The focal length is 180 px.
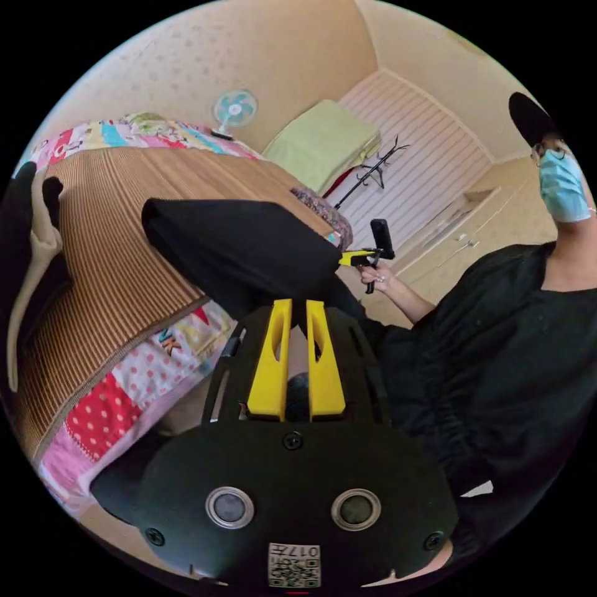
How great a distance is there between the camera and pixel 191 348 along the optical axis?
0.243m

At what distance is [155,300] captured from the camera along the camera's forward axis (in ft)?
0.726

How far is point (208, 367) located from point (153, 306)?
14.0 centimetres

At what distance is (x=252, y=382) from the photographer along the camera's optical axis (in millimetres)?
70

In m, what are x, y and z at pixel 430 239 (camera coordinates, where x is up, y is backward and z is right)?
(0.897, -1.925, 1.782)

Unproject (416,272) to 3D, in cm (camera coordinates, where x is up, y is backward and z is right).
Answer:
(30.6, -143.1, 108.7)

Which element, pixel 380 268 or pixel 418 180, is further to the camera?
pixel 418 180

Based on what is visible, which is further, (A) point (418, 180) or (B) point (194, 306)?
(A) point (418, 180)

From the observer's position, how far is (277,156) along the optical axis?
1.834 m

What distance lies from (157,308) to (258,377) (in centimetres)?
24.9

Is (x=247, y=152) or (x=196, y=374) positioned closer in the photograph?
(x=196, y=374)

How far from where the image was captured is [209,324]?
27.8cm

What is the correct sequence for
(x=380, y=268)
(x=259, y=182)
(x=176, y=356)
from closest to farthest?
1. (x=176, y=356)
2. (x=380, y=268)
3. (x=259, y=182)

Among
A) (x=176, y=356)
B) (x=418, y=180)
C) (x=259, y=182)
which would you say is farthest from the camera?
(x=418, y=180)

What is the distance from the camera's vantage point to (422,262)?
143.0cm

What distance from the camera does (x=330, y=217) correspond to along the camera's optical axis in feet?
3.426

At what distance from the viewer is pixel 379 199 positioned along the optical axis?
210.5cm

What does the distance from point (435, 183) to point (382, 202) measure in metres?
0.867

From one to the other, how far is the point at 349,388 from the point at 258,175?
116.6 centimetres

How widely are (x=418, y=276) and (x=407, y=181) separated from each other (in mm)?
1568

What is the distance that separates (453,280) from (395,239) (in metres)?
1.723

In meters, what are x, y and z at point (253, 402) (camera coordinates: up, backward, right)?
(-0.039, -0.063, -0.019)

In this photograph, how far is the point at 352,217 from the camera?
7.945 feet
